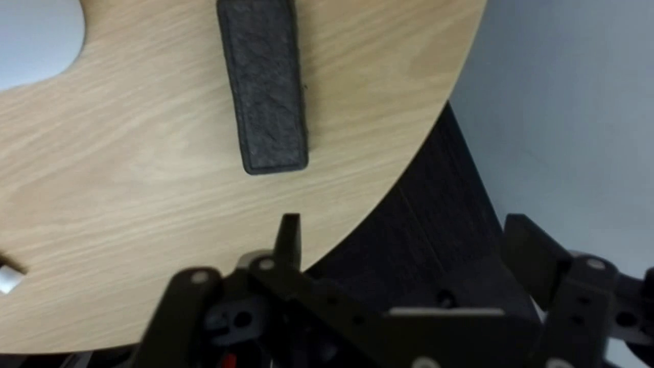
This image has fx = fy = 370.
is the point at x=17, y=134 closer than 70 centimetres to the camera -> yes
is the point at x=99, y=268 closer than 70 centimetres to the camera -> yes
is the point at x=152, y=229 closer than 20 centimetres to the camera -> no
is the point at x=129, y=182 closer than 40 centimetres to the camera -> yes
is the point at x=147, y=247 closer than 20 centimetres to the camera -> no
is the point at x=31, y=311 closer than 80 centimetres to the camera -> yes
